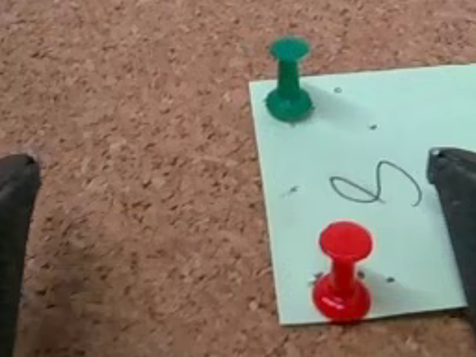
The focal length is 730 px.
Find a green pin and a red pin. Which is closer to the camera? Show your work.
Green pin: pixel (289, 79), depth ≈ 12.3 cm
Red pin: pixel (341, 270), depth ≈ 9.4 cm
Depths: 9.4 < 12.3
Closer: red pin
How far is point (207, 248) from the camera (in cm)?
10.8
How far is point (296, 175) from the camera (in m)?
0.117
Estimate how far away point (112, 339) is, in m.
0.098
